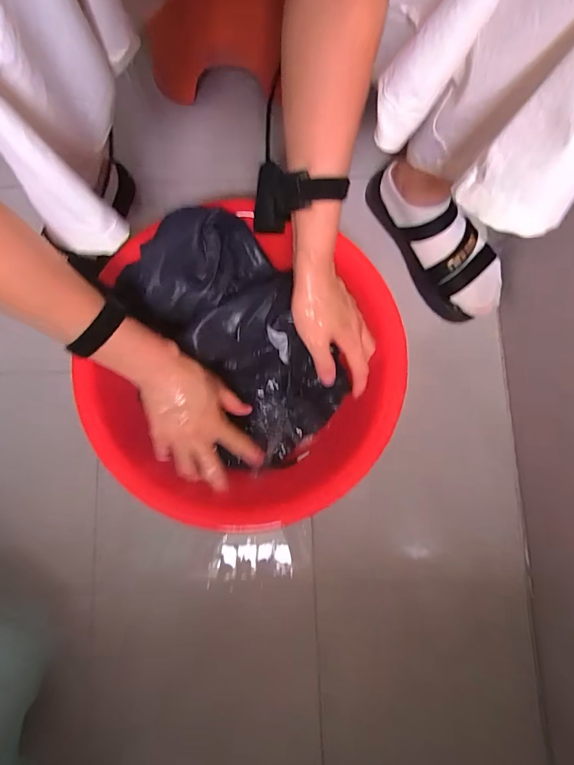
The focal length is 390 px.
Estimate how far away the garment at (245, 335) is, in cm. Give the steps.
Opposite edges: (156, 229), (328, 423)
Real size ≈ 32.9 cm
Size in the image = sqrt((328 - 156)^2 + (423 - 229)^2) = 259 px
Distance from the camera = focal length * real size / size in the image = 390 * 32.9 / 259 = 49.5 cm
